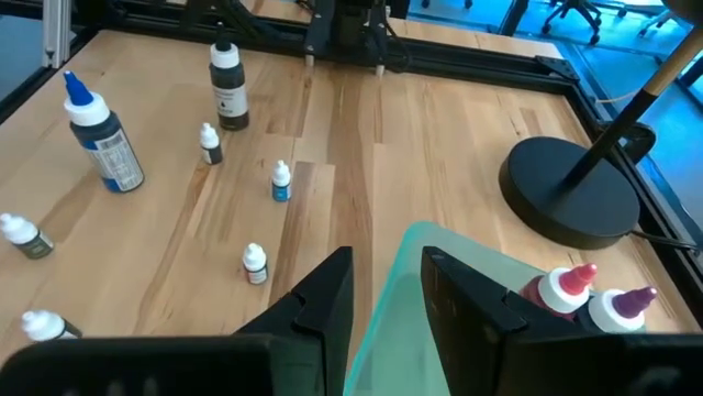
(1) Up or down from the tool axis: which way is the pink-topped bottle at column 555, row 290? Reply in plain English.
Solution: Move the gripper down.
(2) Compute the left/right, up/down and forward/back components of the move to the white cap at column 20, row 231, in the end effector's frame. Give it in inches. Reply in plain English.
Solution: Move 10.6 inches left, 2.5 inches down and 5.9 inches forward.
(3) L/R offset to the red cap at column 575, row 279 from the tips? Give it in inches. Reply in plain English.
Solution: Maybe 5.0 inches right.
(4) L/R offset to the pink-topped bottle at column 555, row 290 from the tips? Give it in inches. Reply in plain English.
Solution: Maybe 4.6 inches right.
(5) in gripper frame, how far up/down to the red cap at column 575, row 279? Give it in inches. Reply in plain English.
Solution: The gripper's vertical error to the red cap at column 575, row 279, expressed in its own frame, is 2.8 inches down.
